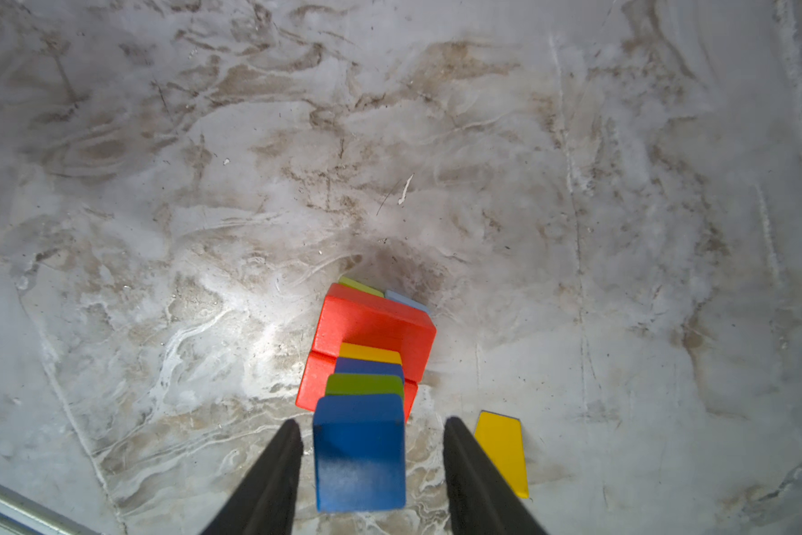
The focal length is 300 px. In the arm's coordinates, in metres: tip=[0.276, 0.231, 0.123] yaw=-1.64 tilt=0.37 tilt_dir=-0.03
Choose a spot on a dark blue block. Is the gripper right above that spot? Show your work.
Dark blue block: pixel (358, 452)
Where the gripper would land: (369, 432)
Gap right in the image: about -0.004 m
Gap up in the image: about -0.006 m
Image right, in the arm's axes = (cos(yaw), sin(yaw)) = (cos(-1.64), sin(-1.64)) = (-0.069, -0.998)
Image up, in the arm's axes = (-sin(yaw), cos(yaw)) = (0.998, -0.069)
Move = gap right * image right + gap up * image up = -0.004 * (-0.069, -0.998) + (-0.006) * (0.998, -0.069) = (-0.006, 0.004) m
Target = tip + move = (0.276, 0.231) + (-0.006, 0.004) = (0.270, 0.235) m
Distance to move = sqrt((-0.006)^2 + 0.004^2) = 0.007 m
Lined up (within 0.02 m)? 0.007 < 0.02, so yes
